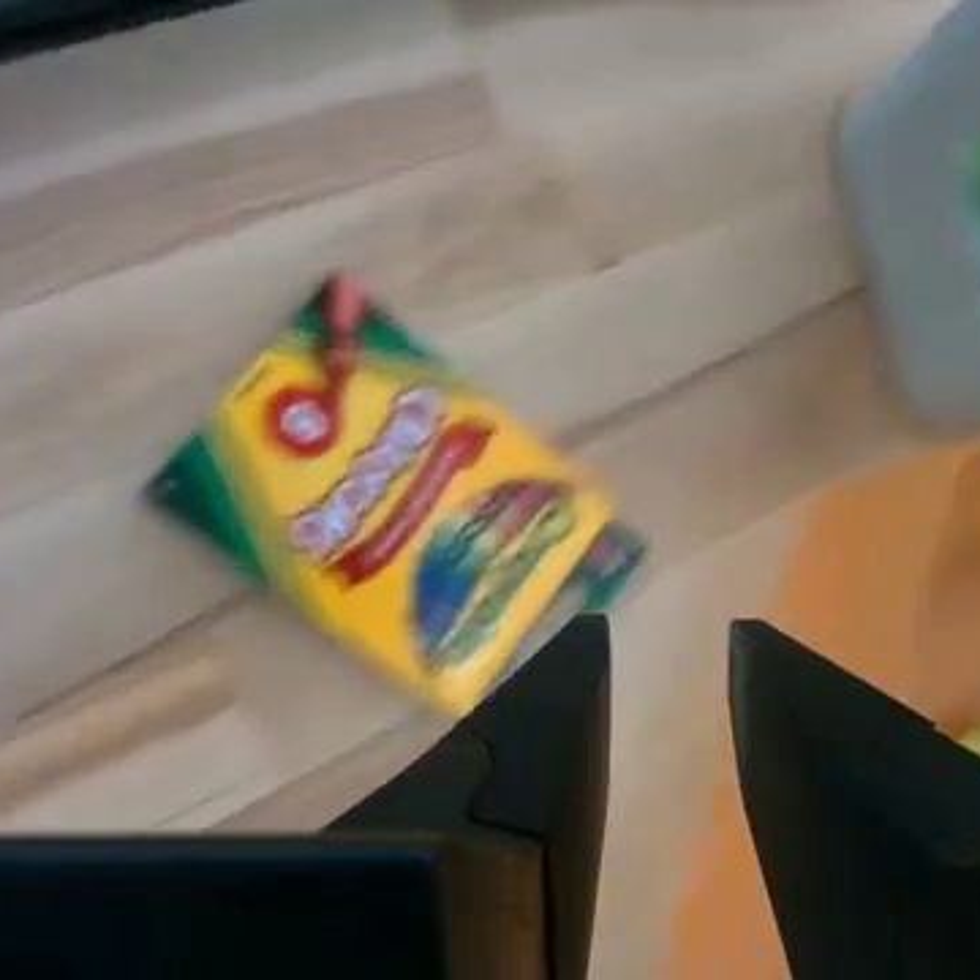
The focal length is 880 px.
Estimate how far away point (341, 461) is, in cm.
21.8
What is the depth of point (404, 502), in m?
0.223
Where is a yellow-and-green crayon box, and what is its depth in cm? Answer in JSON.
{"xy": [385, 502], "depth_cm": 22.1}
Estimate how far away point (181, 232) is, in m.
0.227
